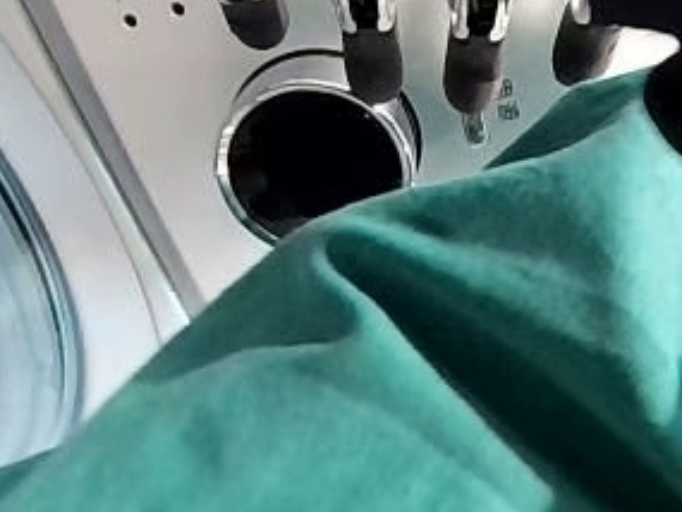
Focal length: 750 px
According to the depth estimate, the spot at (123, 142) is 10.3 in from the camera.
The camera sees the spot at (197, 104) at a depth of 9.7 in.
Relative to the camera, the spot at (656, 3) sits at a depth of 2.4 in.
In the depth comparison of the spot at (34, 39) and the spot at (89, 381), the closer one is the spot at (34, 39).
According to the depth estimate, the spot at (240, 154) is 9.9 in from the camera.
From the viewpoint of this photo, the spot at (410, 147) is 9.6 in away.
